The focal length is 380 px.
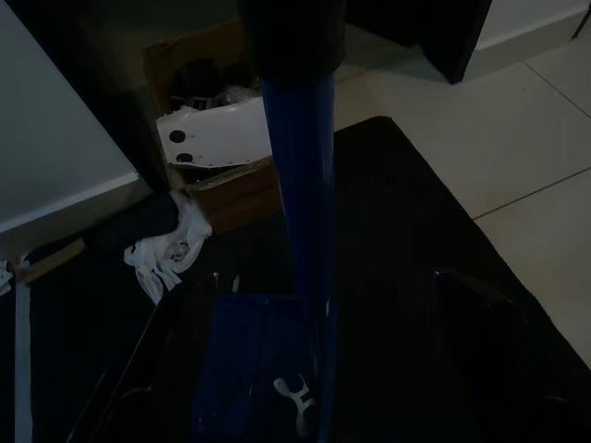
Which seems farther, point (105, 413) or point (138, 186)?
point (138, 186)

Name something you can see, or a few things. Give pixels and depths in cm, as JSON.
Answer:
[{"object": "handle", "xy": [301, 184], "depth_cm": 9.4}]

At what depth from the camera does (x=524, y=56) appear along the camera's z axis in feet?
3.03

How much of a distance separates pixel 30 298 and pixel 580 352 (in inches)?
39.04

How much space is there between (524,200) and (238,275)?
59.2 cm

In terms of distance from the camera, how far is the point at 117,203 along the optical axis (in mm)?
775

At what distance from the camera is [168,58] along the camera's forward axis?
2.767 feet

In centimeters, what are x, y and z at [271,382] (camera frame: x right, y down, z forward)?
(-3.2, 26.1, 60.2)

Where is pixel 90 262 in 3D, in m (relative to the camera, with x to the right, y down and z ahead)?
(-0.404, 0.087, 0.758)

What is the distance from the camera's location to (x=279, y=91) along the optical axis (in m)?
0.07

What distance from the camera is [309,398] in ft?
1.90

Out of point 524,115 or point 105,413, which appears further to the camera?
point 524,115

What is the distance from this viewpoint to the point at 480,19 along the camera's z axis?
2.605ft

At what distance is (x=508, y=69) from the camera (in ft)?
3.04

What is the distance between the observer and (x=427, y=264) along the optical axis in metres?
0.68

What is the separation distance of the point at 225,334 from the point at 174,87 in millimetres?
586

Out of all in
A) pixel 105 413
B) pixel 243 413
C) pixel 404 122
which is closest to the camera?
pixel 105 413

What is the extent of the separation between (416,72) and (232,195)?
23.72 inches
